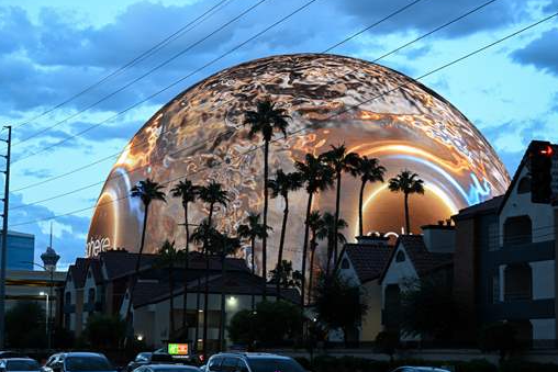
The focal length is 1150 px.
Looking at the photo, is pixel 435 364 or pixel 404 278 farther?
pixel 404 278

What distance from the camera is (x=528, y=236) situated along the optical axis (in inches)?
2580

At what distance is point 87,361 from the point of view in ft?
118

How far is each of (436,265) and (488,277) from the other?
8359 mm

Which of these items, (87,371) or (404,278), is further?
(404,278)

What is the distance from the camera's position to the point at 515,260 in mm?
65404

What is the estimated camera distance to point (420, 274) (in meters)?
76.3

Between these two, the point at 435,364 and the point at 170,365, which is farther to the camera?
the point at 435,364

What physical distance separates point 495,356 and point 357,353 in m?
15.1

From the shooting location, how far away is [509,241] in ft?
220

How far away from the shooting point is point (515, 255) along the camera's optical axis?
65.3 meters

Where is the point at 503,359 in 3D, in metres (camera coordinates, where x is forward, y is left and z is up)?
(57.47, -11.24, -8.69)

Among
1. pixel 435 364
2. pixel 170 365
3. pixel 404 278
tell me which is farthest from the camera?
pixel 404 278

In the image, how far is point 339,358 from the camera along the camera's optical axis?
6787 cm

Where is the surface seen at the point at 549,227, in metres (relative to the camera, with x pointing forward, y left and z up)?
(62.26, -14.67, -2.26)

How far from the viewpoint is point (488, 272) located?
69582mm

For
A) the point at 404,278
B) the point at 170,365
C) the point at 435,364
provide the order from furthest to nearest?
the point at 404,278
the point at 435,364
the point at 170,365

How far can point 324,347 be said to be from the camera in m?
78.9

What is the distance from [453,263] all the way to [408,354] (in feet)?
38.8

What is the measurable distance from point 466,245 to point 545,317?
10.8 metres

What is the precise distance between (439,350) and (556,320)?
6357 mm

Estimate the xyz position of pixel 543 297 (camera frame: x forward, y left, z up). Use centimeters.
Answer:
(6237, -1434, -608)

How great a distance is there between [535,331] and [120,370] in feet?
105
